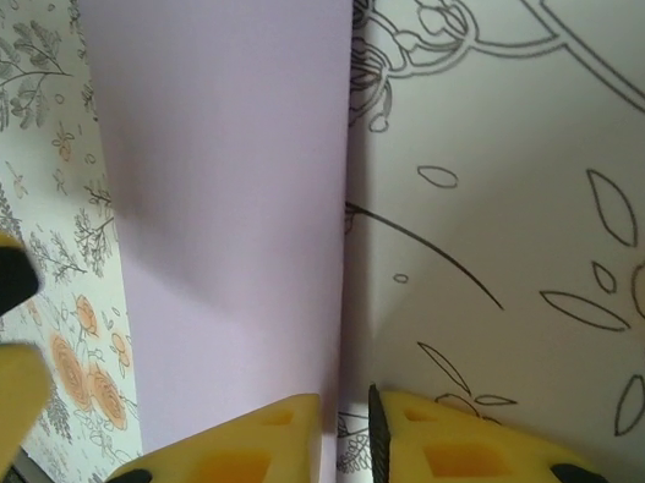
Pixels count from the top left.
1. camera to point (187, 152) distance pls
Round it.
11 centimetres
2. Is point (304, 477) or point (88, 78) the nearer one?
point (304, 477)
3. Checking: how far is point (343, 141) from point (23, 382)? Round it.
8 centimetres
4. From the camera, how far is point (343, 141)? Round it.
8 centimetres
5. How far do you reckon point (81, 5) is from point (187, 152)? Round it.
6 centimetres
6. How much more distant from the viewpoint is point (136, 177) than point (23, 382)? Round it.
3 centimetres
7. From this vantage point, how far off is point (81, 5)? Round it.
13 centimetres
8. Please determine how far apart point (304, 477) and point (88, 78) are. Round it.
13 centimetres
